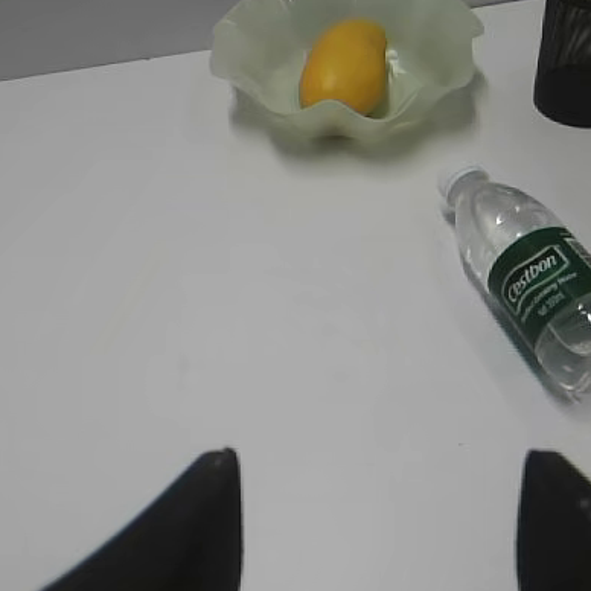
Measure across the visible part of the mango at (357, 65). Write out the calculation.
Real span ≈ 6.1 cm
Edges: (307, 59), (385, 69)
Span in the image = √((385 - 307)² + (69 - 59)²) = 79 px
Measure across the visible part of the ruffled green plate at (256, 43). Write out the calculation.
Real span ≈ 19.9 cm
Edges: (210, 58), (472, 58)
Span in the image = 472 - 210 = 262 px
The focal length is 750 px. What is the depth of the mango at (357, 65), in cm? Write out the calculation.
Depth = focal length · real span / span in the image = 750 · 6.1 / 79 = 57.9 cm
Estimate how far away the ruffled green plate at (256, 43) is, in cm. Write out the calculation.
Depth = focal length · real span / span in the image = 750 · 19.9 / 262 = 57.0 cm
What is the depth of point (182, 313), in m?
0.474
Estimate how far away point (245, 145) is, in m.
0.587
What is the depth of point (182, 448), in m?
0.409
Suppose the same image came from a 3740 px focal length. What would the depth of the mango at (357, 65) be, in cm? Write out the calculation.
Depth = focal length · real span / span in the image = 3740 · 6.1 / 79 = 288.8 cm
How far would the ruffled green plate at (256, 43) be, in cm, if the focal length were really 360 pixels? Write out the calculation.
Depth = focal length · real span / span in the image = 360 · 19.9 / 262 = 27.3 cm
